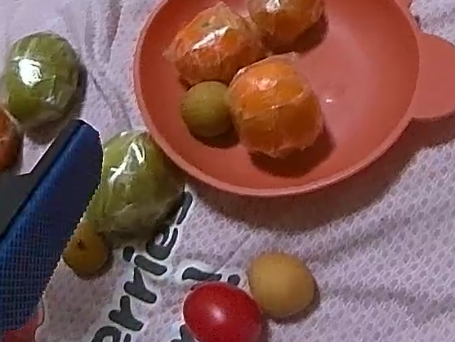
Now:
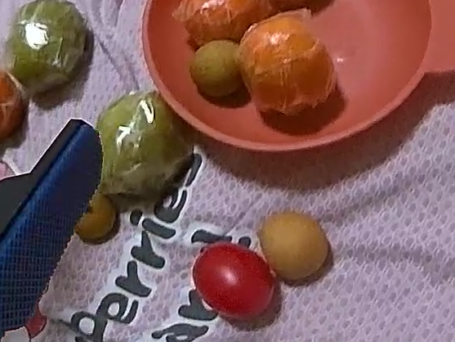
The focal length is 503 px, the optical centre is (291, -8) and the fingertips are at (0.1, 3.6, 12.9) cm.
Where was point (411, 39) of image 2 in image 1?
[399, 82]
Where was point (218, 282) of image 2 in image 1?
[207, 320]
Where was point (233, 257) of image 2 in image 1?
[221, 295]
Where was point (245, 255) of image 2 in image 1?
[233, 294]
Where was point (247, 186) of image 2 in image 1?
[237, 226]
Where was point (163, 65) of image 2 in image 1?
[155, 104]
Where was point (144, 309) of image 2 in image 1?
out of view
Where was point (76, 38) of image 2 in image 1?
[69, 74]
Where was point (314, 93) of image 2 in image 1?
[302, 137]
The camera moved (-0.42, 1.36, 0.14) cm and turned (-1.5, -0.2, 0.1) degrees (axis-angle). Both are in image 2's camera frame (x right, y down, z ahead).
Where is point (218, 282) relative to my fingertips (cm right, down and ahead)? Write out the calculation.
Match in image 1: (207, 320)
Lens distortion: too large to triangulate
Depth by eye ~ 15.8 cm
Right of the camera ~ -2.7 cm
Down from the camera ~ 10.4 cm
From the fingertips = (right, down, depth) - fingertips = (-2.7, 10.4, 15.8) - (0.1, 3.6, 12.9) = (-2.8, 6.8, 2.9) cm
Between the fingers? no
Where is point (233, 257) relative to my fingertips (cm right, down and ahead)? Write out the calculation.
Match in image 1: (221, 295)
Lens distortion: too large to triangulate
Depth by eye ~ 16.4 cm
Right of the camera ~ -2.1 cm
Down from the camera ~ 9.6 cm
From the fingertips = (right, down, depth) - fingertips = (-2.1, 9.6, 16.4) - (0.1, 3.6, 12.9) = (-2.2, 6.0, 3.5) cm
Between the fingers? no
